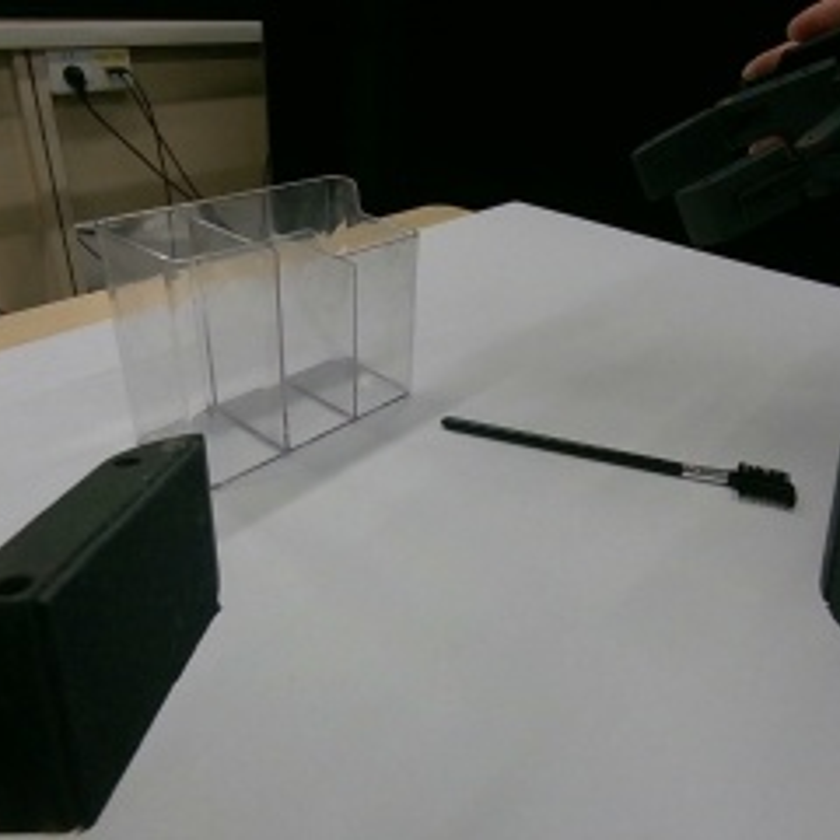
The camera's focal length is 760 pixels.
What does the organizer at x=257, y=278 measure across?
Looks like 5.2 in.
